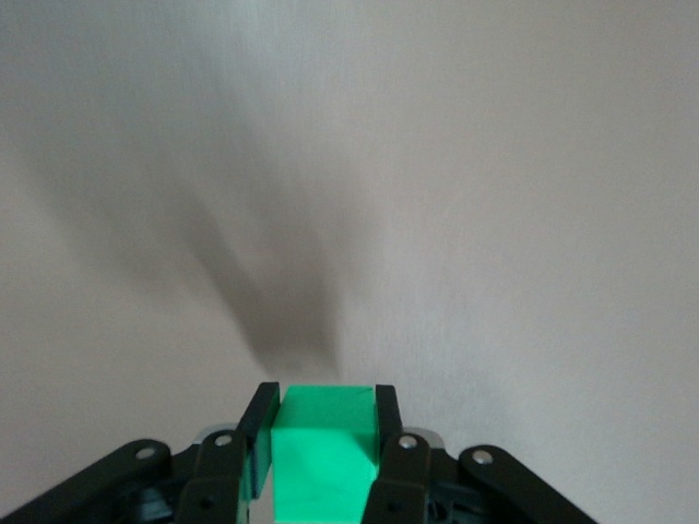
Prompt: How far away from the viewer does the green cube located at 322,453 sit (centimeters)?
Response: Somewhere near 13.7 cm.

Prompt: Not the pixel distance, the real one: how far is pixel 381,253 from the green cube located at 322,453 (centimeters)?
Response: I get 9.8 cm.

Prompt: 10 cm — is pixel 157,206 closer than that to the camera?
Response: No.

